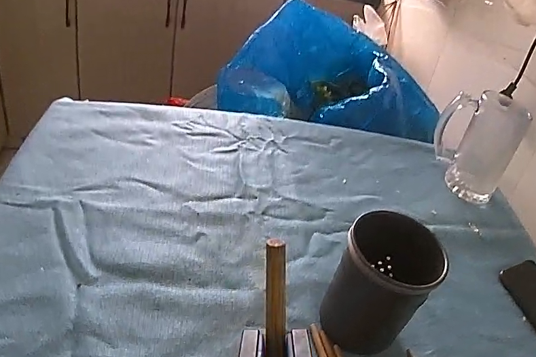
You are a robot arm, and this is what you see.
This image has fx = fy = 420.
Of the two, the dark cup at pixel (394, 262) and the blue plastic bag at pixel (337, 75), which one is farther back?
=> The farther one is the blue plastic bag.
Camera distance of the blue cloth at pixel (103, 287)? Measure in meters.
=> 0.343 meters or so.
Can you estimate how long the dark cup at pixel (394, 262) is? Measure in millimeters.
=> Somewhere around 122 millimeters.
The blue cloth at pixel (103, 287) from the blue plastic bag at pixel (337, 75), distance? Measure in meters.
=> Somewhere around 0.706 meters.
